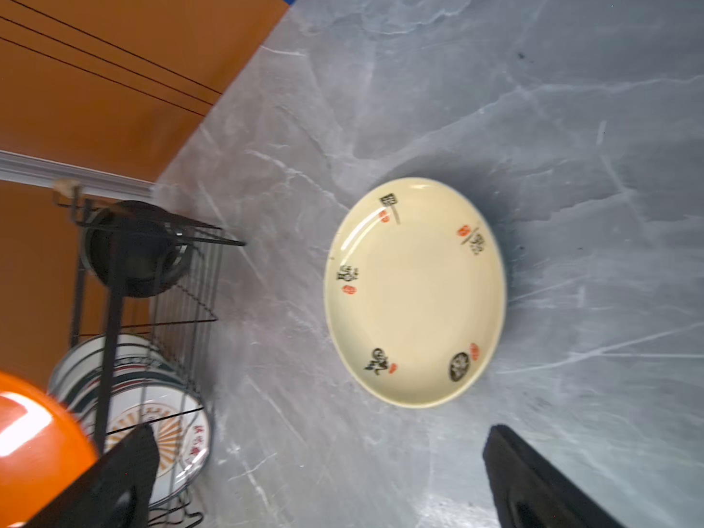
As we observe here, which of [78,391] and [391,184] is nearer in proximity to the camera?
[391,184]

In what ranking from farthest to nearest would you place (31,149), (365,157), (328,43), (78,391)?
(31,149) → (78,391) → (328,43) → (365,157)

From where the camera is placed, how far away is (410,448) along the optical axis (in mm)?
255

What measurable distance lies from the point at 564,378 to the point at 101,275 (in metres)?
0.595

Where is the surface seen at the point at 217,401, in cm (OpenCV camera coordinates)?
(-20.0, 19.0, 46.9)

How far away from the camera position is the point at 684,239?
0.164m

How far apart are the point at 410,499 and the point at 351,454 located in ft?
0.200

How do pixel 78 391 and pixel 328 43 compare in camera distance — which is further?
pixel 78 391

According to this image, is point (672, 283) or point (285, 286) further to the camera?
point (285, 286)

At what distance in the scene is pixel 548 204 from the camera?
201 millimetres

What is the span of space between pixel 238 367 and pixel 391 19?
1.356 ft

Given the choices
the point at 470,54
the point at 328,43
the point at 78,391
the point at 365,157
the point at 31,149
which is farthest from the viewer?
the point at 31,149

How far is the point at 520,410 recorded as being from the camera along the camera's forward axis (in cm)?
20.6

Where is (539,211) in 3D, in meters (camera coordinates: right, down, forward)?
(0.111, -0.030, 0.204)

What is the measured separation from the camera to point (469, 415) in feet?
0.745

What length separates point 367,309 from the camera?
0.928 feet

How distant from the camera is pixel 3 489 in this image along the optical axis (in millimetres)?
207

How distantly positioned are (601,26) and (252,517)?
0.528 meters

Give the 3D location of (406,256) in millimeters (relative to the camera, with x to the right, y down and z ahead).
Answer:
(42, -6, 262)

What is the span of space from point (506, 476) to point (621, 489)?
5.34 inches

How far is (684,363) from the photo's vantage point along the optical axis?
0.532 feet

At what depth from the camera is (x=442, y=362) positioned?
0.228 metres

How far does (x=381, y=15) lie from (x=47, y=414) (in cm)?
38.8
